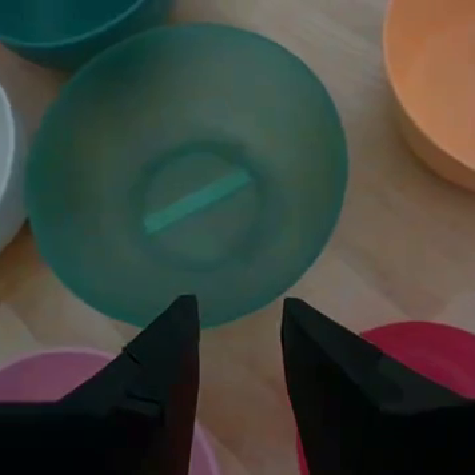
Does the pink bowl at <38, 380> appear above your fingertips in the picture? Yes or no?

No.

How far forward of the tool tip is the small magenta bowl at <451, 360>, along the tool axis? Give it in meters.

0.100 m or so.

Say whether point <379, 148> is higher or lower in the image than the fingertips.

In the image, point <379, 148> appears higher than the fingertips.

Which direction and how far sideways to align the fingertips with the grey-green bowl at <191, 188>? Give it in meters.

My estimate is 0.013 m to the left.

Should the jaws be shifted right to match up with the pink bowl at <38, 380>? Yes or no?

no

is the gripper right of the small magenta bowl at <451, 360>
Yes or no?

no

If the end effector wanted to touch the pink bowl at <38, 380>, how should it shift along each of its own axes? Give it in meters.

You'd move 0.093 m to the left, 0.092 m down and 0.091 m forward.

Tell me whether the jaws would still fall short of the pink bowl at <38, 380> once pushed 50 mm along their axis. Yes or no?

yes

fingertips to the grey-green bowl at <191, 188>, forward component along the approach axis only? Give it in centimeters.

About 18.8 cm along the axis.

